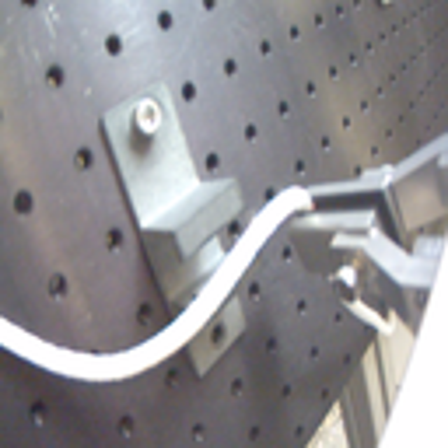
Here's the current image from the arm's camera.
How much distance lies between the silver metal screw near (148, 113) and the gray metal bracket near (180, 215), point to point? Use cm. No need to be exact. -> ~3 cm.
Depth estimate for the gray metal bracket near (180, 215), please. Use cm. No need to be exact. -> ~12 cm.
